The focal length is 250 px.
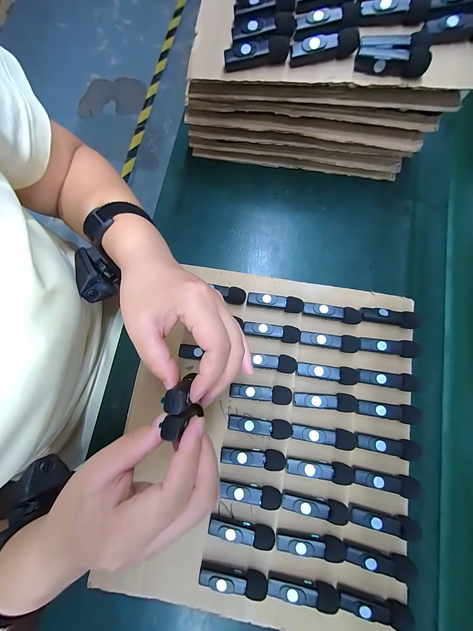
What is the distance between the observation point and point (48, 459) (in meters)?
0.223

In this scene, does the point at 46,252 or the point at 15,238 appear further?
the point at 46,252

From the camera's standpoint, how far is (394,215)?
1.125 ft

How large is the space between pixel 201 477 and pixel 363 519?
195mm

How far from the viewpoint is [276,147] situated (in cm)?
33.5

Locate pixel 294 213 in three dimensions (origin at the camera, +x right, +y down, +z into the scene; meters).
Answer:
(0.083, -0.145, 0.351)

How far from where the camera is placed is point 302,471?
0.247m

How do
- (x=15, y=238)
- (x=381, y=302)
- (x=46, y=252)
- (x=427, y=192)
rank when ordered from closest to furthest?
(x=15, y=238), (x=46, y=252), (x=381, y=302), (x=427, y=192)

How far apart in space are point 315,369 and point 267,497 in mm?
137

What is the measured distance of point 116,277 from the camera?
26.8 centimetres

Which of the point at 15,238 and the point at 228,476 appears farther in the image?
the point at 228,476

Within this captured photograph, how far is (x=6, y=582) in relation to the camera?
0.174 meters

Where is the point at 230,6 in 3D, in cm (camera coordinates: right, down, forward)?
(-0.6, -34.1, 27.1)

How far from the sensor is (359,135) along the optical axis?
0.296 metres

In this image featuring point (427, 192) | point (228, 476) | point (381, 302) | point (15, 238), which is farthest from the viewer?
point (427, 192)

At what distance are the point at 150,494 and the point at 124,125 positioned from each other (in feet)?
5.245

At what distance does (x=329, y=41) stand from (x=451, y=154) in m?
0.261

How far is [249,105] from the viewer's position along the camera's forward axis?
288 mm

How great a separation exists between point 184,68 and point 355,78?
1.487 meters

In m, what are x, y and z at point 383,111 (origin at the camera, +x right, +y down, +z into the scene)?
(0.161, -0.223, 0.269)

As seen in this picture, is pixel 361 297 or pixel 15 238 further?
pixel 361 297

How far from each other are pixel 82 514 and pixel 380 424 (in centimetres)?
27.5

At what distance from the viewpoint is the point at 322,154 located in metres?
0.333
